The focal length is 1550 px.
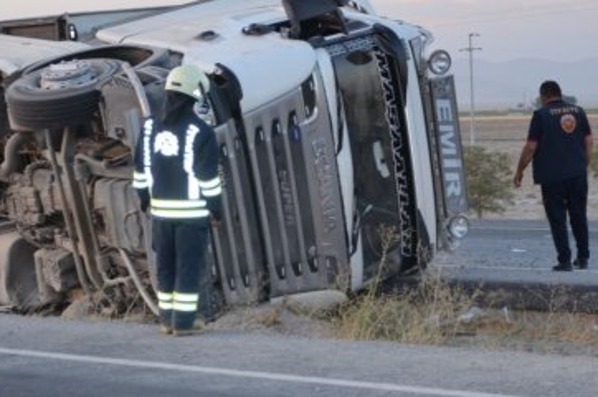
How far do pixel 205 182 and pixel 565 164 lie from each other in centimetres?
502

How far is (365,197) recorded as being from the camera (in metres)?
11.5

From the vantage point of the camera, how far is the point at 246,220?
10.7 meters

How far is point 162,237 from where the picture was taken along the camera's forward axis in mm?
9971

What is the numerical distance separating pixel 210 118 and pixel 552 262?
6.43 metres

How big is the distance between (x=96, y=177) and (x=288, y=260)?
1.50 metres

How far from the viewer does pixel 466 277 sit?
13.8 meters

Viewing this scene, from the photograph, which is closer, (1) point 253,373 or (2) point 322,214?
(1) point 253,373

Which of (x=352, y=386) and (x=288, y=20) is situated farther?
(x=288, y=20)

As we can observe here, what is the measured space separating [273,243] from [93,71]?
1.79m

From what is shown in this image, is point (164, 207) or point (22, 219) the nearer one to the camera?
point (164, 207)

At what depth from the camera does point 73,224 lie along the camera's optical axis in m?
11.2

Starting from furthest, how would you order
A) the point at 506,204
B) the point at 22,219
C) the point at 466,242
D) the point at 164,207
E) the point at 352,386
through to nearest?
the point at 506,204 → the point at 466,242 → the point at 22,219 → the point at 164,207 → the point at 352,386

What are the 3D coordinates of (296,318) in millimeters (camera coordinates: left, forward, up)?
(17, 10489, -807)

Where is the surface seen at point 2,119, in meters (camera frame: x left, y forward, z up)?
(2.31, 12.01, 0.61)

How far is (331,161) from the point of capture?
36.5ft

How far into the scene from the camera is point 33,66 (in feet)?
37.3

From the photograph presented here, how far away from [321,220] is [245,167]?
73cm

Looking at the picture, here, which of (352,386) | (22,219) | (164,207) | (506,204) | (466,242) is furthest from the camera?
(506,204)

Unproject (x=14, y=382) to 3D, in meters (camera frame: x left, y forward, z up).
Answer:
(1.51, 8.18, -0.98)

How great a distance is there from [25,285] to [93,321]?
5.31 feet

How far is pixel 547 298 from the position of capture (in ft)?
40.9

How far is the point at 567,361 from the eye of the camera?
840 cm
